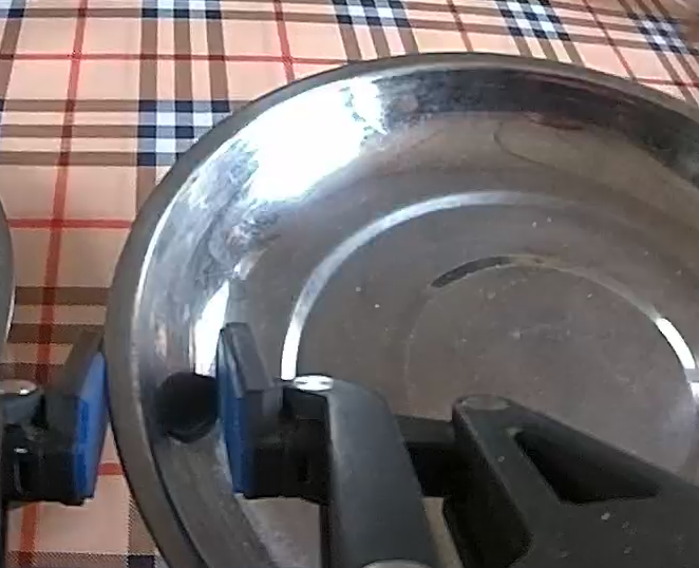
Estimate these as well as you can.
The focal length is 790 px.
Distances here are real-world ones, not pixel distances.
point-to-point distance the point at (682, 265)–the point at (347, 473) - 17.3 cm
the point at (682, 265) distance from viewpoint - 22.3 cm
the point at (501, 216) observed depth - 22.5 cm
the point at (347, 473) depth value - 8.4 cm
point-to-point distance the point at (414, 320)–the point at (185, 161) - 6.9 cm
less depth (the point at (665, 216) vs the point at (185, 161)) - The point at (185, 161)
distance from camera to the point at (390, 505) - 7.9 cm
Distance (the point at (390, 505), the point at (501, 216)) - 15.6 cm
